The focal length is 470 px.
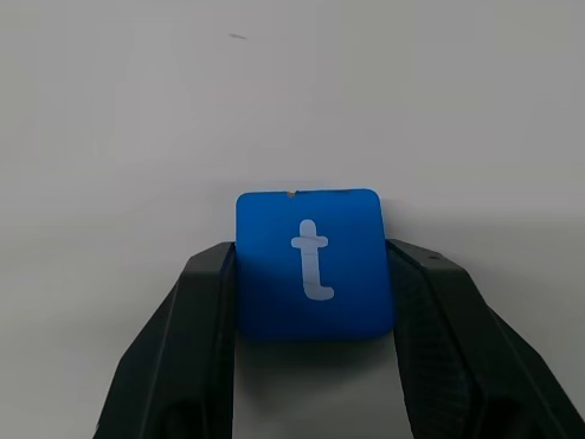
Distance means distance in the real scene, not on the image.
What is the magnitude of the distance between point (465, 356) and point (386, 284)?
29mm

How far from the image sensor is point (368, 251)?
94mm

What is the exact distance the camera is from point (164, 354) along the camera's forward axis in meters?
0.06

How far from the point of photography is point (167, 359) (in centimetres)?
6.2

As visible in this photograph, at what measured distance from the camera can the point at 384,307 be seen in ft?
0.30

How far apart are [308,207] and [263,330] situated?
27 millimetres

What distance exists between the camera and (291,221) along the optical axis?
0.316ft

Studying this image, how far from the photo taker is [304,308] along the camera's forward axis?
91 millimetres

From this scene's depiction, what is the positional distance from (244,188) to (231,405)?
5.7cm

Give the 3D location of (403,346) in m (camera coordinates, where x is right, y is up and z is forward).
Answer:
(0.020, -0.023, 0.085)

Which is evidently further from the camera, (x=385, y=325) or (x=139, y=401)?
(x=385, y=325)

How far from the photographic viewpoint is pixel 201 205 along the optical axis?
4.70 inches

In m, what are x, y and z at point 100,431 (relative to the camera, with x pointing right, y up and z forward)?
(-0.024, -0.026, 0.056)

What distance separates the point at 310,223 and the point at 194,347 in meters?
0.04

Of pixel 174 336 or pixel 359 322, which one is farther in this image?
pixel 359 322

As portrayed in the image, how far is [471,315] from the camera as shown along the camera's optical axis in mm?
70

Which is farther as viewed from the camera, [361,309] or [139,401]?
[361,309]

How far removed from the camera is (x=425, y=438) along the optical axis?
7.6 cm

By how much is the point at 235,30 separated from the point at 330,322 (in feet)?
0.33

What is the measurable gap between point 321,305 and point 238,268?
1.8cm

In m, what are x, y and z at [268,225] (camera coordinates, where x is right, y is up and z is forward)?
(-0.005, -0.001, 0.096)
